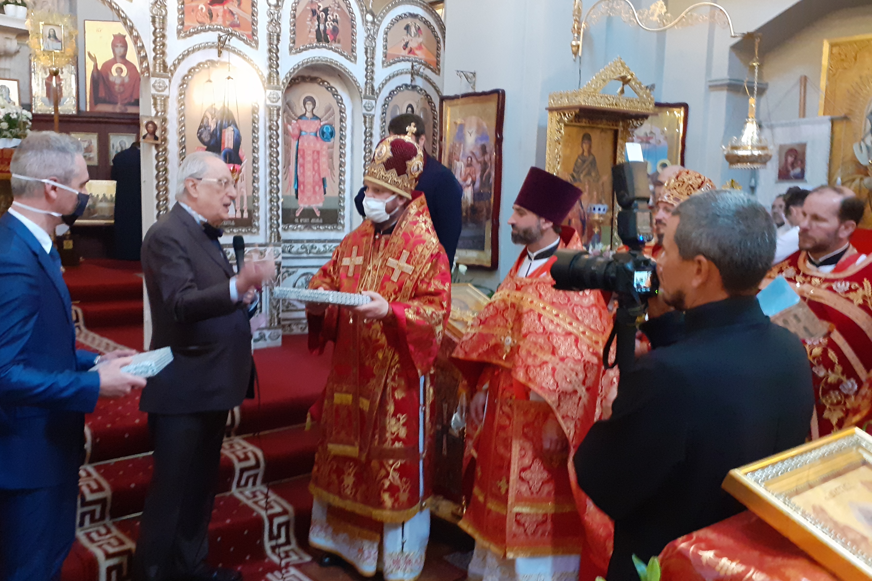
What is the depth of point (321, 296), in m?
3.01
